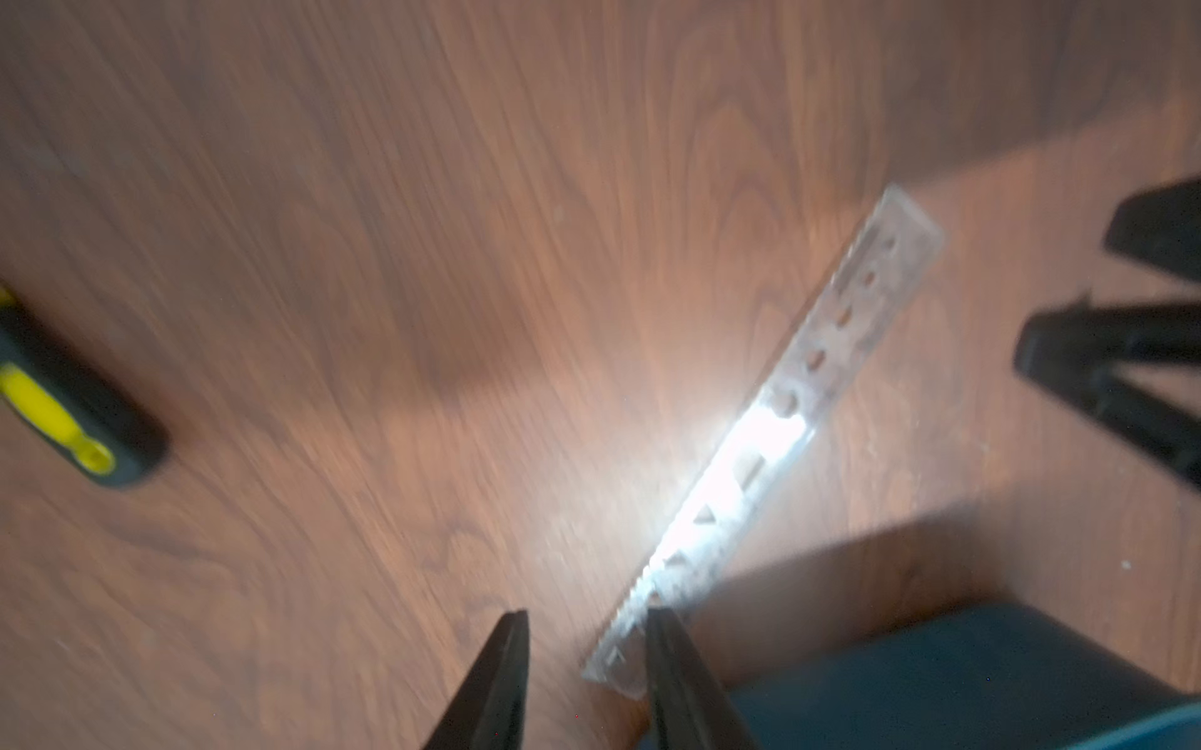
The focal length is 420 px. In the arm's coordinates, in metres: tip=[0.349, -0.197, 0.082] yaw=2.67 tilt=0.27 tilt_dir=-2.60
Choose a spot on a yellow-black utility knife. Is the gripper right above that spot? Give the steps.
Yellow-black utility knife: at (119, 433)
Where the gripper would land: (567, 473)
Gap right in the picture: about -0.136 m
Gap up in the picture: about 0.028 m
Picture right, in the arm's axes = (cos(yaw), sin(yaw)) = (cos(2.67), sin(2.67)) = (-0.891, 0.454)
Picture up, in the arm's axes = (-sin(yaw), cos(yaw)) = (-0.454, -0.891)
Move = gap right * picture right + gap up * picture up = -0.136 * (-0.891, 0.454) + 0.028 * (-0.454, -0.891) = (0.108, -0.087) m
New position = tip + move = (0.349, -0.197) + (0.108, -0.087) = (0.457, -0.284) m
Distance to move = sqrt(0.108^2 + (-0.087)^2) = 0.139 m
Lined up (within 0.02 m)? 0.139 >= 0.02, so no
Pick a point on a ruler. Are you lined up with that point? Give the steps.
Ruler: at (873, 282)
Where the gripper would land: (567, 473)
Gap right in the picture: about 0.118 m
Gap up in the picture: about 0.067 m
Picture right, in the arm's axes = (cos(yaw), sin(yaw)) = (cos(2.67), sin(2.67)) = (-0.891, 0.454)
Picture up, in the arm's axes = (-sin(yaw), cos(yaw)) = (-0.454, -0.891)
Move = gap right * picture right + gap up * picture up = 0.118 * (-0.891, 0.454) + 0.067 * (-0.454, -0.891) = (-0.136, -0.006) m
New position = tip + move = (0.349, -0.197) + (-0.136, -0.006) = (0.213, -0.203) m
Distance to move = sqrt((-0.136)^2 + (-0.006)^2) = 0.136 m
Lined up (within 0.02 m)? 0.136 >= 0.02, so no
